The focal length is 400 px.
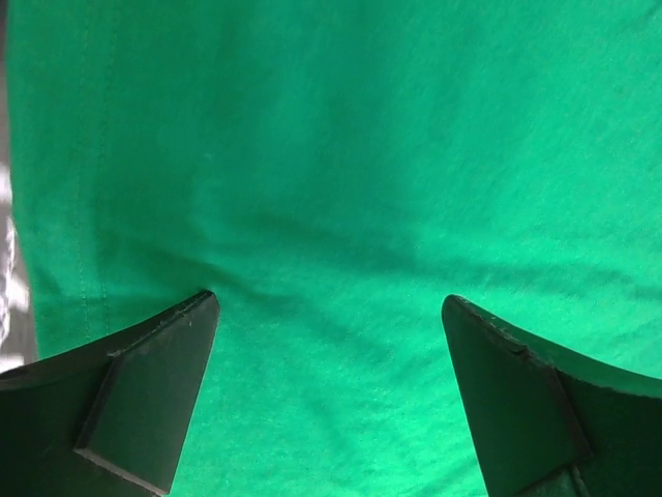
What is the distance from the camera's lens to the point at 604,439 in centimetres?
6.3

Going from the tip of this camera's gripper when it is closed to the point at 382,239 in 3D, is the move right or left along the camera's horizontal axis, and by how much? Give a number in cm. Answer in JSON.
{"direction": "right", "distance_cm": 2.1}

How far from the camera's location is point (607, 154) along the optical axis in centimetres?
16.5

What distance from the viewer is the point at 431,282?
0.167 metres

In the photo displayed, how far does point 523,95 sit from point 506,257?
0.216 feet

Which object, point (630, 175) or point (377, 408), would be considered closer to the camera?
point (630, 175)

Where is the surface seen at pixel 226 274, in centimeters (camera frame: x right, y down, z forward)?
(-3.8, 0.8, 14.3)

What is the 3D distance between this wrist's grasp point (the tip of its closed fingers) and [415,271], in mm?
39

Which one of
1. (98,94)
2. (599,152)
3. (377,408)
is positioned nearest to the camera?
(98,94)

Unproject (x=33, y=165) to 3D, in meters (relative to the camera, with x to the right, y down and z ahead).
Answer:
(-0.084, -0.025, 0.112)

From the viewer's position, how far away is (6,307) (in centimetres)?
12.9

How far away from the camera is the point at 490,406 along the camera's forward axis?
10.7 centimetres

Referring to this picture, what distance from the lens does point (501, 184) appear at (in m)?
0.159

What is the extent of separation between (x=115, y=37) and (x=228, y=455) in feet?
0.575

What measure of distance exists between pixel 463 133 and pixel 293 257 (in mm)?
76

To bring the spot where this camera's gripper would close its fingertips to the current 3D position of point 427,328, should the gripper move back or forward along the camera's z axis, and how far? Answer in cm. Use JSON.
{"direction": "forward", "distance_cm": 3.1}

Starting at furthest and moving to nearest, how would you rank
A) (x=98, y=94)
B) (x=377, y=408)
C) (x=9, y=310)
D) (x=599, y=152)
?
(x=377, y=408) > (x=599, y=152) > (x=9, y=310) > (x=98, y=94)

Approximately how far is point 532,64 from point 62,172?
0.513 feet

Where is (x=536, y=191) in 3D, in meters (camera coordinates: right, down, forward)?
(0.084, -0.025, 0.166)

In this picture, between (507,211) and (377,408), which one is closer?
(507,211)

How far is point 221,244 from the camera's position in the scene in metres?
0.137

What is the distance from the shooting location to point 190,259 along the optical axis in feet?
0.447

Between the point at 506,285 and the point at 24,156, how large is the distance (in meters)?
0.182

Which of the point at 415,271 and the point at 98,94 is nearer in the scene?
the point at 98,94

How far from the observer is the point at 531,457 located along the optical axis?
0.085 metres

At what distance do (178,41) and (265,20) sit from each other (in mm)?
24

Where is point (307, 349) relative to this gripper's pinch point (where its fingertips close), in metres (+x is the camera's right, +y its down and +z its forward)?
(-0.009, 0.021, 0.020)
